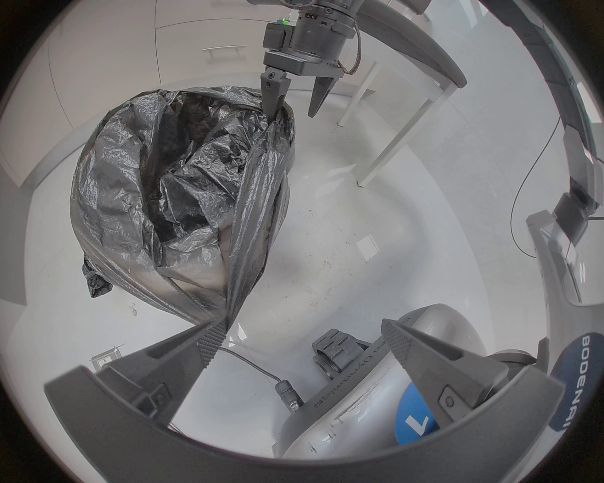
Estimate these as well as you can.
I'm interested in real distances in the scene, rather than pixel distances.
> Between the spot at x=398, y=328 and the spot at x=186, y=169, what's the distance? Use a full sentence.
In the real scene, the spot at x=398, y=328 and the spot at x=186, y=169 are separated by 0.198 meters, point to point.
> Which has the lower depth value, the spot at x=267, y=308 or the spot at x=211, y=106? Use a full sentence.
Of the spot at x=267, y=308 and the spot at x=211, y=106, the one in front from the camera's view is the spot at x=211, y=106.
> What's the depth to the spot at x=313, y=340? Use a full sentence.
The spot at x=313, y=340 sits 0.342 meters from the camera.
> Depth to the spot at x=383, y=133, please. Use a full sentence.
The spot at x=383, y=133 sits 0.803 meters from the camera.
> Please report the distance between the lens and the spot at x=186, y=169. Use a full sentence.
Measured from the camera, the spot at x=186, y=169 is 0.123 meters away.
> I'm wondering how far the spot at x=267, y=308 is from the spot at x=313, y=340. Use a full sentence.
The Euclidean distance from the spot at x=313, y=340 to the spot at x=267, y=308 measures 0.130 meters.
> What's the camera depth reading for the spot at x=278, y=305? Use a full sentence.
The spot at x=278, y=305 appears at a camera distance of 0.343 meters.
